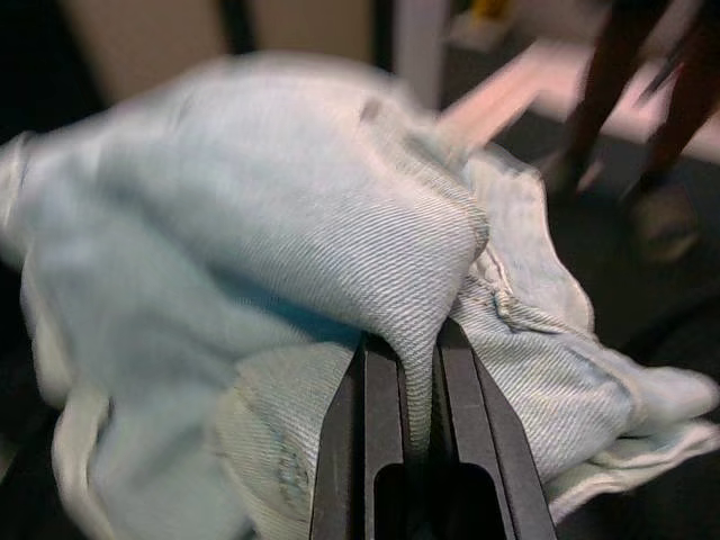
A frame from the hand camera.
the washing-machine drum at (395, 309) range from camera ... washing-machine drum not visible
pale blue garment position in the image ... (281, 236)
